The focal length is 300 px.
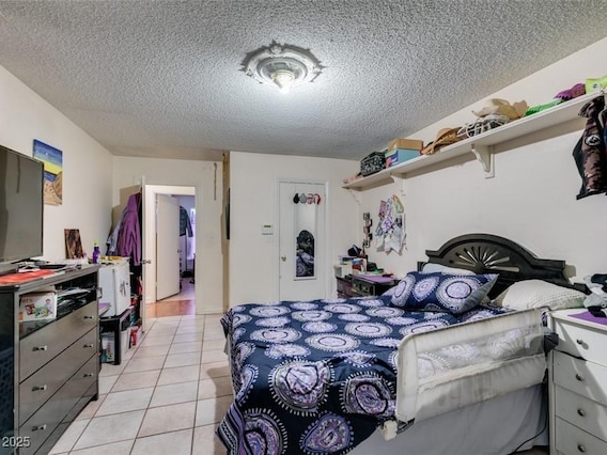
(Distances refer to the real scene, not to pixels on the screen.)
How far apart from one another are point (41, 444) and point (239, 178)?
320cm

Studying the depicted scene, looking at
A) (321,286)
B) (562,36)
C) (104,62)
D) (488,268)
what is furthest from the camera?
(321,286)

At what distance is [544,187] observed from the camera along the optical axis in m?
2.04

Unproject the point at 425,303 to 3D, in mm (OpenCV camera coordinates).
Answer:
(914, 569, 2240)

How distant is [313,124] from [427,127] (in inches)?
48.2

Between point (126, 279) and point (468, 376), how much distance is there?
341 centimetres

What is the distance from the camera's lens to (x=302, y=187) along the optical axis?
4.54 metres

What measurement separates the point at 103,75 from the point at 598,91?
3.01 m

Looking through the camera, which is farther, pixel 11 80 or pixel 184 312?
pixel 184 312

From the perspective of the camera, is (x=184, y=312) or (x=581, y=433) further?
(x=184, y=312)

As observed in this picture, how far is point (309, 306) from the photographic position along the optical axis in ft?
8.26

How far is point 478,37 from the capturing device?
5.61 feet

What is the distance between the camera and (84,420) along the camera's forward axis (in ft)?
6.98

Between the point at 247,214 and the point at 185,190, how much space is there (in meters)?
2.28

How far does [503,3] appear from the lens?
1453 mm

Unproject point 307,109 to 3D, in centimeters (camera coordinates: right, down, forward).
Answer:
(4, -108, 278)

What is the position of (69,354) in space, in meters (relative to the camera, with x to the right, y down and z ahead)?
(-1.50, 0.82, 2.01)

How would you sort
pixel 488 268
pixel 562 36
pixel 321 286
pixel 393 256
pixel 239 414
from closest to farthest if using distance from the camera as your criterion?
1. pixel 239 414
2. pixel 562 36
3. pixel 488 268
4. pixel 393 256
5. pixel 321 286

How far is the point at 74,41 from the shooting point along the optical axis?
180 cm

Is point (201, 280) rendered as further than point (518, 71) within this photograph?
Yes

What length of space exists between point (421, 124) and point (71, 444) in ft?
12.4

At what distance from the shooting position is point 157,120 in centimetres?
305

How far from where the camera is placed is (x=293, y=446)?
1265mm
